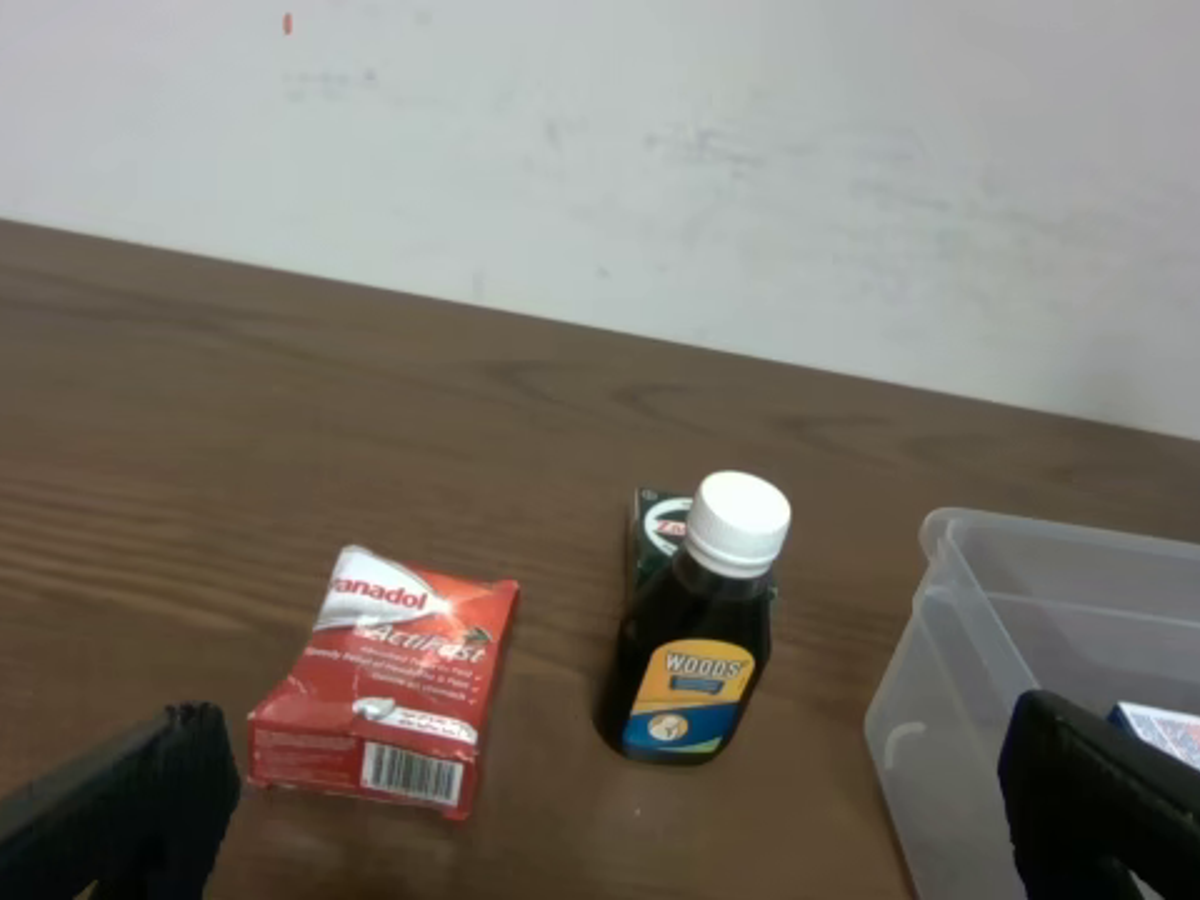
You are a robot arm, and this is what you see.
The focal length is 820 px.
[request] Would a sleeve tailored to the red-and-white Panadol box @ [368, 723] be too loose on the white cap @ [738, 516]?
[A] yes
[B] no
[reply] A
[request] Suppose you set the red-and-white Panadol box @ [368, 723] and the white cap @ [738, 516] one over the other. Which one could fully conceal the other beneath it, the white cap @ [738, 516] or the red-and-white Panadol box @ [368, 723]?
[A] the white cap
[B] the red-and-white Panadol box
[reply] B
